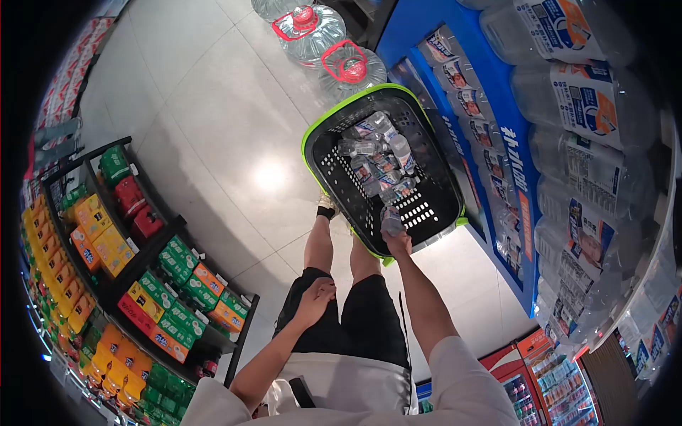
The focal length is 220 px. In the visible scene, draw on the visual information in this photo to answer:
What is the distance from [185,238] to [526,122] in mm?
1647

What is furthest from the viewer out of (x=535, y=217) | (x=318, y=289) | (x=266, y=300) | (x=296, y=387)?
(x=266, y=300)

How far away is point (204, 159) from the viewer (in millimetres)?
935

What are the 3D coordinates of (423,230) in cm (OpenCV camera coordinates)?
(24.7, 0.7, 76.8)

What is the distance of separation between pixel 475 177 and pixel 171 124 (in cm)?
148.6

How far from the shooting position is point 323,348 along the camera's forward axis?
445 millimetres

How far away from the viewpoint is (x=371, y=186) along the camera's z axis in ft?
3.02

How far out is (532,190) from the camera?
25.6 cm

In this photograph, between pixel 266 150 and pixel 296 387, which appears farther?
pixel 266 150

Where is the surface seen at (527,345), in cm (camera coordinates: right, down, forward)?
(203.7, 138.3, 169.8)

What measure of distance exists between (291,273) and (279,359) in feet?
3.25

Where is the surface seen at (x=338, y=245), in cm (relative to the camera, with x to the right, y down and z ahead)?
(-8.4, 8.6, 109.4)

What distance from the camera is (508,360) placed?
1.71m

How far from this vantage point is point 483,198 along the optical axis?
53.5cm

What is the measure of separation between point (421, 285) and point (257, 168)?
0.93 m

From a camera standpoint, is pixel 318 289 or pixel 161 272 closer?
pixel 318 289

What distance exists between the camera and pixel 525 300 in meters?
0.45

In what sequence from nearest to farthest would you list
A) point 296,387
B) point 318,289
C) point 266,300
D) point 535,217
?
1. point 535,217
2. point 296,387
3. point 318,289
4. point 266,300

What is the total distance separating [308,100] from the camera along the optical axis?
0.84 meters

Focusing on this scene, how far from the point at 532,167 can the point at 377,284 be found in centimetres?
54.5

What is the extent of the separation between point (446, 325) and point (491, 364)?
8.398ft

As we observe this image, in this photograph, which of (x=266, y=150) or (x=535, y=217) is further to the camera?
(x=266, y=150)

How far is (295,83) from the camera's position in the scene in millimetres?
801
